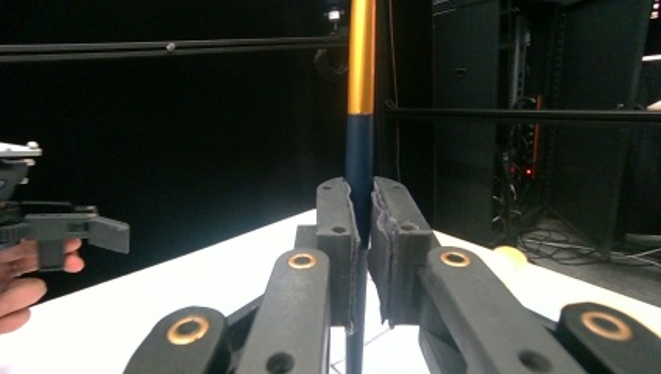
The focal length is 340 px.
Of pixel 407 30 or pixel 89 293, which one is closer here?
pixel 89 293

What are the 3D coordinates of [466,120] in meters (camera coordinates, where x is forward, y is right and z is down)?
(1.161, 0.470, -0.227)

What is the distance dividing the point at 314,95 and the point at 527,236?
4.563ft

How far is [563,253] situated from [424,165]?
0.785m

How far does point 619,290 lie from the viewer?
4.353 feet

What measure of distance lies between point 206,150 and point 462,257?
1.029 metres

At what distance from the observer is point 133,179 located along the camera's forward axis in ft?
3.006

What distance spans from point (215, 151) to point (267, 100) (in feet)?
0.784

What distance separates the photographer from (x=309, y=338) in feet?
0.153

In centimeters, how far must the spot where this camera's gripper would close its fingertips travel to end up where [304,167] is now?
112.1

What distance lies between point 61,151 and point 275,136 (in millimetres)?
574

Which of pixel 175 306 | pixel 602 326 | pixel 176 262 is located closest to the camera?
pixel 602 326

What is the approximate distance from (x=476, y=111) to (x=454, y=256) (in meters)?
1.193

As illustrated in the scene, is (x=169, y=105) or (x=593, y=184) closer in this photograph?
(x=169, y=105)

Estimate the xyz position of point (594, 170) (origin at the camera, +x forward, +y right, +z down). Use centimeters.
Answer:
(145.0, 114.2, -7.0)

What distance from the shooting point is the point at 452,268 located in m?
0.063

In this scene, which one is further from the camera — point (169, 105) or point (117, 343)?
point (169, 105)

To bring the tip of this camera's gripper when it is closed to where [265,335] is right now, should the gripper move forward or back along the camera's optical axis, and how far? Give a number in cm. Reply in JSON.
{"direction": "back", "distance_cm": 6.5}

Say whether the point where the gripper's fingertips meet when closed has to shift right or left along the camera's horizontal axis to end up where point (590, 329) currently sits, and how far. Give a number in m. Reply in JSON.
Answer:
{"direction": "right", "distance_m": 0.030}

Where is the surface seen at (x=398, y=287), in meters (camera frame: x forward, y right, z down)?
(0.074, 0.015, 0.022)

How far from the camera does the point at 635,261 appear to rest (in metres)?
1.496

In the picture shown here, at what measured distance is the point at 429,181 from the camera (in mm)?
1665

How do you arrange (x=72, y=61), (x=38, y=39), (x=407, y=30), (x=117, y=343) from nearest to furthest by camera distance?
(x=117, y=343), (x=72, y=61), (x=38, y=39), (x=407, y=30)

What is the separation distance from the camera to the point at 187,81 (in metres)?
0.957

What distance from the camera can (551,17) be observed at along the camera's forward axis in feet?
5.293

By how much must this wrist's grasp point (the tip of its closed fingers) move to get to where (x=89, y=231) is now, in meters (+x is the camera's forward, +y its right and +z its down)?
(0.172, -0.212, 0.031)

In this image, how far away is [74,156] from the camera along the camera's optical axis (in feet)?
2.751
